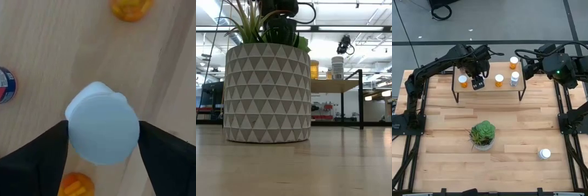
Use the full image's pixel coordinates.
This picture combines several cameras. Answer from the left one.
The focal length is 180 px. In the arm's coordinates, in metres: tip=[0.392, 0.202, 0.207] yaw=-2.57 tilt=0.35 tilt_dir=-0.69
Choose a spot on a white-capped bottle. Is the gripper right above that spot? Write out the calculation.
White-capped bottle: pixel (103, 128)
Where the gripper would land: (106, 130)
Gap right in the picture ~ -0.001 m
Gap up in the picture ~ 0.004 m
Picture right, in the arm's axes = (cos(yaw), sin(yaw)) = (cos(-2.57), sin(-2.57)) = (-0.841, -0.541)
Picture up, in the arm's axes = (-sin(yaw), cos(yaw)) = (0.541, -0.841)
Move = gap right * picture right + gap up * picture up = -0.001 * (-0.841, -0.541) + 0.004 * (0.541, -0.841) = (0.003, -0.003) m
New position = tip + move = (0.392, 0.202) + (0.003, -0.003) = (0.395, 0.199) m
Distance to move = sqrt(0.003**2 + (-0.003)**2) = 0.004 m
Lined up (within 0.02 m)? 0.004 < 0.02, so yes
